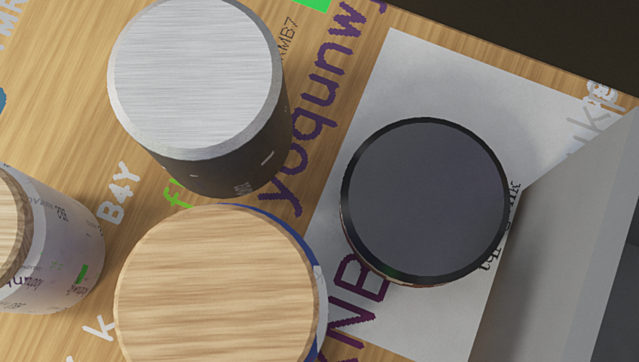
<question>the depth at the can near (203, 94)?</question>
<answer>About 13.6 inches.</answer>
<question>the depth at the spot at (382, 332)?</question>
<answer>About 17.1 inches.</answer>
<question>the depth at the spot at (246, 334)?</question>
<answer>About 11.7 inches.</answer>
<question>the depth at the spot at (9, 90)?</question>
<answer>About 18.2 inches.</answer>
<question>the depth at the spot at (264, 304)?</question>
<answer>About 11.8 inches.</answer>
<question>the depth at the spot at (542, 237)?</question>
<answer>About 14.0 inches.</answer>
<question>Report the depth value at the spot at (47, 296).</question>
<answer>About 15.1 inches.</answer>
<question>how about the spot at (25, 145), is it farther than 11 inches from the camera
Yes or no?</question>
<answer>Yes.</answer>
